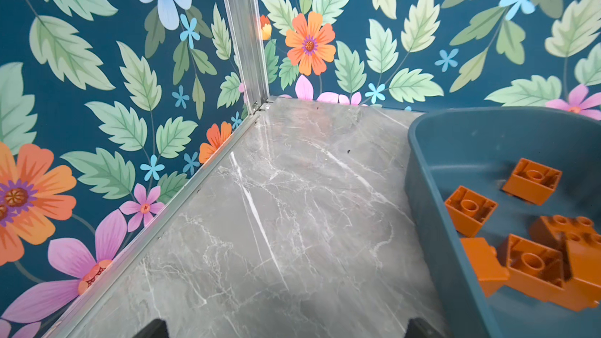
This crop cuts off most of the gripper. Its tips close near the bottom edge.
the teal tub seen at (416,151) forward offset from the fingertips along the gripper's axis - 13.0 cm
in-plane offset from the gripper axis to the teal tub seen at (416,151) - Right by 10.6 cm; up by 2.7 cm
